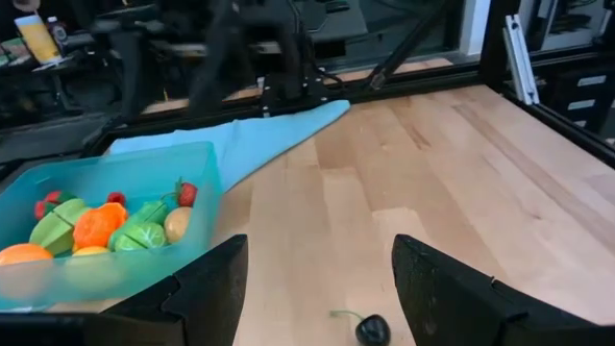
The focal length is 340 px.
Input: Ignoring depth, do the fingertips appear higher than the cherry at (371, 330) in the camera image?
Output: yes
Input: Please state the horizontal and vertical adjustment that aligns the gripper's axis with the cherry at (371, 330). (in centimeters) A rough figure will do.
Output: 5 cm to the right / 12 cm down
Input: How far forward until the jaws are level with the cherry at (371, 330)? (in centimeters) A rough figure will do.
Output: approximately 10 cm
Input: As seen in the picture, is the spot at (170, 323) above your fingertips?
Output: no
